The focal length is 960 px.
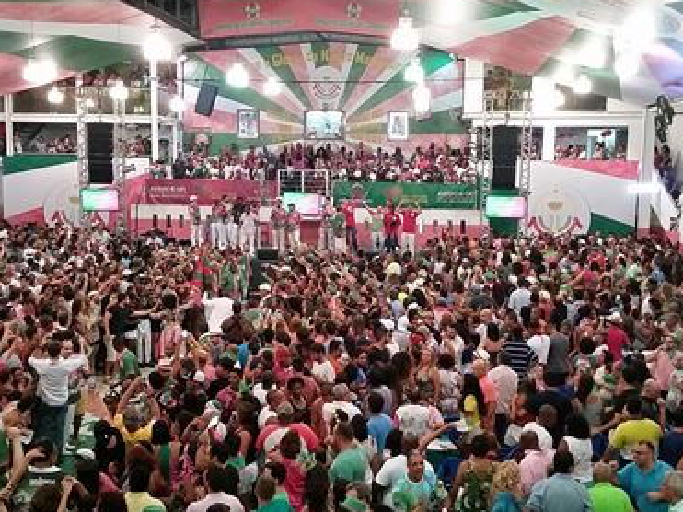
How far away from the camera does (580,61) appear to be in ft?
60.0

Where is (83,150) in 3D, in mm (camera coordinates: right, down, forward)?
(-5888, -2418, 21865)

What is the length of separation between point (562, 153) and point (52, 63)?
14.6 metres

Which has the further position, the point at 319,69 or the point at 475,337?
the point at 319,69

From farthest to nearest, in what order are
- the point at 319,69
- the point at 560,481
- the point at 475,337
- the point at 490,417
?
the point at 319,69 > the point at 475,337 > the point at 490,417 > the point at 560,481

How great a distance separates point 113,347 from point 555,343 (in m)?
4.76

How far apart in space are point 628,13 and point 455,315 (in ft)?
16.9

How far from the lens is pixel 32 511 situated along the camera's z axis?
15.1 ft

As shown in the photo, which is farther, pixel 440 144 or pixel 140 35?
pixel 440 144

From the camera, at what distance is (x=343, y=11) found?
23.1 m

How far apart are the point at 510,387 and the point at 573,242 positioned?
34.0ft

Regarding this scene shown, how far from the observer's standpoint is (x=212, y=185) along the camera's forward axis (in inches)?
923

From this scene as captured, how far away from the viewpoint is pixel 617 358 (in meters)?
8.84

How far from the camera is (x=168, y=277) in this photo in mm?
12888

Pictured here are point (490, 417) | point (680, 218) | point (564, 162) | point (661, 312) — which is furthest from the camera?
point (564, 162)

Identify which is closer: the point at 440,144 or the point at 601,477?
the point at 601,477

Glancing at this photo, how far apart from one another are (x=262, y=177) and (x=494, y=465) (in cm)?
1948

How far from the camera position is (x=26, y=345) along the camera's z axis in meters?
7.99

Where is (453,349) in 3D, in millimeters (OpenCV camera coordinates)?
(966, 800, 8210)

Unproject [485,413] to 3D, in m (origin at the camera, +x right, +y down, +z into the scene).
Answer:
(1.03, 1.13, 6.86)

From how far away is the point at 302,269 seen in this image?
13251 mm

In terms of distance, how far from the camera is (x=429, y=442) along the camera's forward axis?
623 centimetres

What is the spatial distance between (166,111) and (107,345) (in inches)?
783
